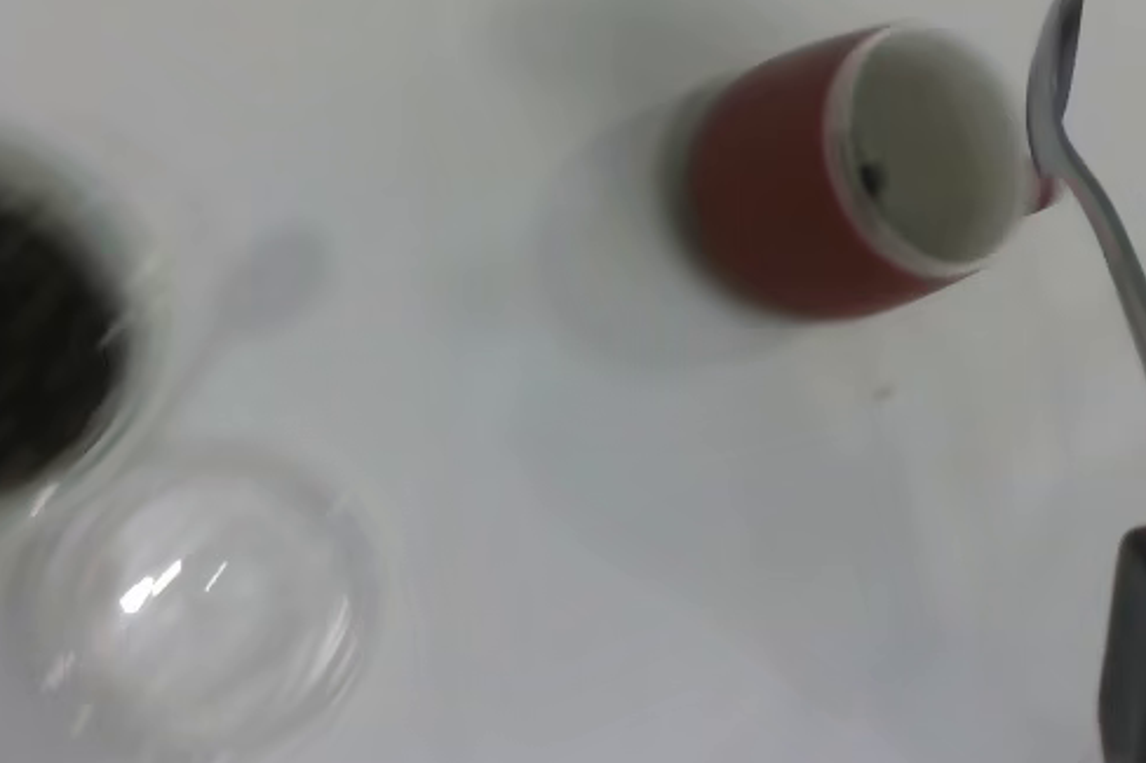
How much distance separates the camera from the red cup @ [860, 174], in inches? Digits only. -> 16.6
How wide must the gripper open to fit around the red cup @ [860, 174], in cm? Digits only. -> 10.9
